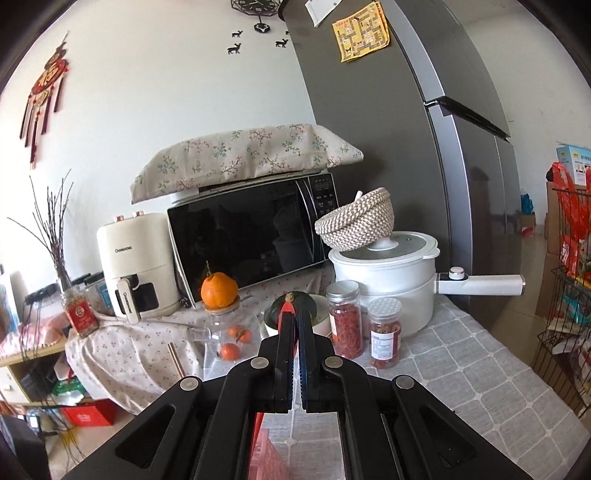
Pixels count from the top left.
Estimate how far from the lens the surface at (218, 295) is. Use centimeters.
43.1 centimeters
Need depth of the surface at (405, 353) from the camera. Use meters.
0.370 meters
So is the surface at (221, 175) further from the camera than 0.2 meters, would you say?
yep
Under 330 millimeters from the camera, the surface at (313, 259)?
nope
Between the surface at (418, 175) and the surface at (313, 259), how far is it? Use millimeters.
382 millimeters
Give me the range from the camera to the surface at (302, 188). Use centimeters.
57.5 centimeters
